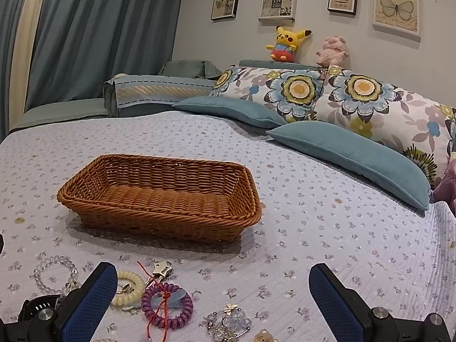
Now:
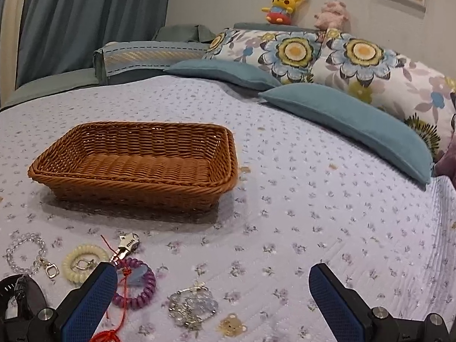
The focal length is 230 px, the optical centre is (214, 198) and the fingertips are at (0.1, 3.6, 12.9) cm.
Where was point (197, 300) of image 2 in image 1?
[232, 319]
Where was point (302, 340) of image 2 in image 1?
out of view
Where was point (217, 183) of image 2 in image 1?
[245, 217]
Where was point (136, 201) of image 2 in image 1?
[166, 232]
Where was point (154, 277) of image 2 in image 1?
[190, 300]
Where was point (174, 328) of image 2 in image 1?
out of view
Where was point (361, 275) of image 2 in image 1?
[370, 293]
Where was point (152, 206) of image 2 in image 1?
[180, 237]
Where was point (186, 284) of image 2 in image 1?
[220, 306]
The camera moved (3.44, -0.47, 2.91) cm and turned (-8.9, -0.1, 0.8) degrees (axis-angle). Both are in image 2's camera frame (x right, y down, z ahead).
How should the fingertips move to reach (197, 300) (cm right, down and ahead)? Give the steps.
Same point in image 1: (232, 319)
Lens distortion: too large to triangulate
Estimated depth ≈ 19.2 cm
Right of the camera ≈ -1.6 cm
Down from the camera ≈ 9.1 cm
From the fingertips = (right, down, depth) - fingertips = (-1.6, 9.1, 19.2) - (0.1, 3.6, 12.9) = (-1.7, 5.5, 6.3) cm
Between the fingers? no
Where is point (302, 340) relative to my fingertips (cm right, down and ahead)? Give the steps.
Same point in image 1: out of view, so can't triangulate
Estimated depth ≈ 16.0 cm
Right of the camera ≈ 7.6 cm
Down from the camera ≈ 12.3 cm
From the fingertips = (right, down, depth) - fingertips = (7.6, 12.3, 16.0) - (0.1, 3.6, 12.9) = (7.5, 8.7, 3.1) cm
Between the fingers? no
